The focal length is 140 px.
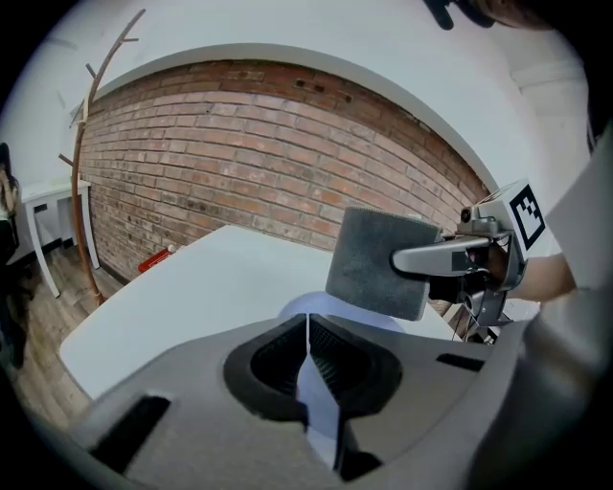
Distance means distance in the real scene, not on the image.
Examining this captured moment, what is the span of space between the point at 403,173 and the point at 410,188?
72 millimetres

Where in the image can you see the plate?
[313, 307]

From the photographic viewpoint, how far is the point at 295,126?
45.2 centimetres

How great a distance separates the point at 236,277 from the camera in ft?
0.98

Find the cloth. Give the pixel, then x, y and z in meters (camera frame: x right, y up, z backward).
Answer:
(378,264), at (0.079, -0.024, -0.149)

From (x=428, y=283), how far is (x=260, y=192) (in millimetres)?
562

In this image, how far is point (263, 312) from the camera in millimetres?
241

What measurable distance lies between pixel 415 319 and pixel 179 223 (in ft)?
2.79

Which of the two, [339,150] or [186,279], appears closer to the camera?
[186,279]

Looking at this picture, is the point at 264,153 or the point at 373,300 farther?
the point at 264,153

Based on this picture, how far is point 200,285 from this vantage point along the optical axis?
0.775 feet

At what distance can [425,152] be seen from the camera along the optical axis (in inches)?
19.10

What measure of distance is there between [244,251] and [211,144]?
1.536ft

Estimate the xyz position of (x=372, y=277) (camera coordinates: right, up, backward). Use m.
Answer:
(0.073, -0.038, -0.153)

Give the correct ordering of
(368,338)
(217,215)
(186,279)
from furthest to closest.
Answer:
1. (217,215)
2. (186,279)
3. (368,338)

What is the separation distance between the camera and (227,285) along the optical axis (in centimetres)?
26.7

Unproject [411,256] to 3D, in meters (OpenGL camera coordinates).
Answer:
(0.103, -0.013, -0.125)

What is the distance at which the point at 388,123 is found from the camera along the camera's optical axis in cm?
44.8

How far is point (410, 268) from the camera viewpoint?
5.01 inches
